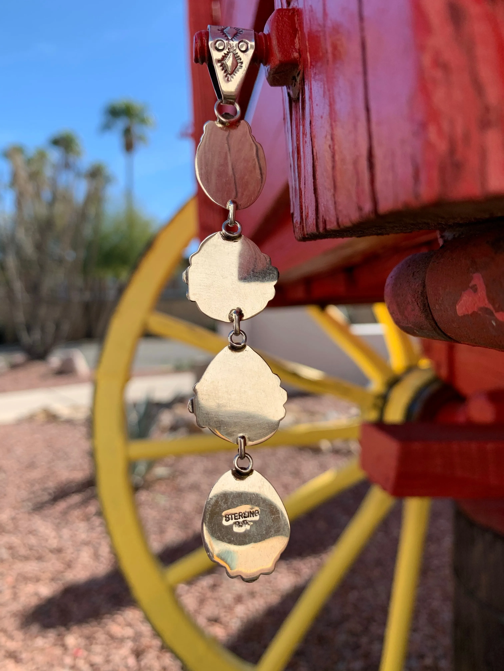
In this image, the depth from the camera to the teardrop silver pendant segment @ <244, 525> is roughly 15.1 cm.
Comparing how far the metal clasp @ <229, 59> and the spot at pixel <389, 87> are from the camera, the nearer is the spot at pixel <389, 87>.
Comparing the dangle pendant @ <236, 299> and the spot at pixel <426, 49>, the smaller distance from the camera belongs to the spot at pixel <426, 49>.
